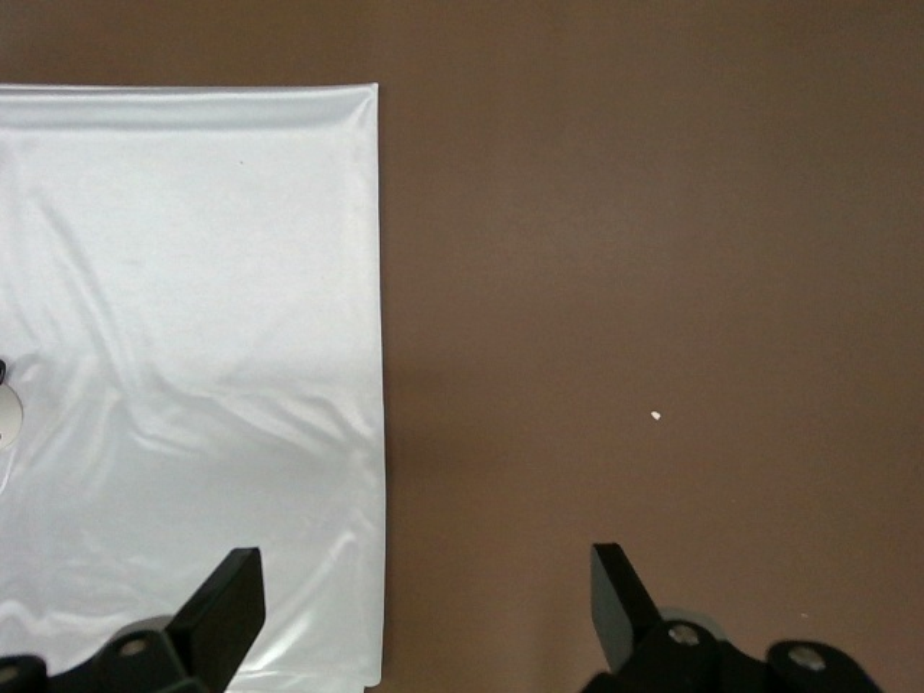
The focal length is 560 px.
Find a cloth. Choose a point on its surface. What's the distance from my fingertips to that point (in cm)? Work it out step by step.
Where the fingertips would meet: pixel (428, 552), depth ≈ 16.4 cm
Cloth: pixel (191, 335), depth ≈ 62.5 cm
Ahead = object depth - fingertip depth = 62.5 - 16.4 = 46.1 cm
Right of the fingertips ≈ -29.8 cm
Down from the fingertips ≈ -7.5 cm
Distance = sqrt(ahead^2 + right^2 + down^2) = sqrt(46.1^2 + (-29.8)^2 + (-7.5)^2) = 55.4 cm
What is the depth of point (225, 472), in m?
0.640
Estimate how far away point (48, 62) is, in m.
0.600
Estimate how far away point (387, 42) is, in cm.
59.1
